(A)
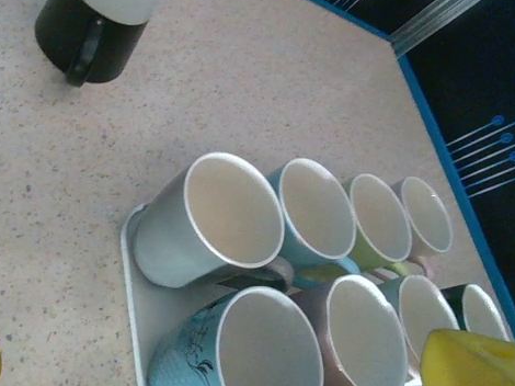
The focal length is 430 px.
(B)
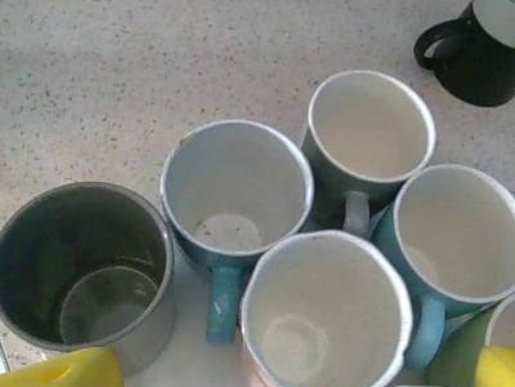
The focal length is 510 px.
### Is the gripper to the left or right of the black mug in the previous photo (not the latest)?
right

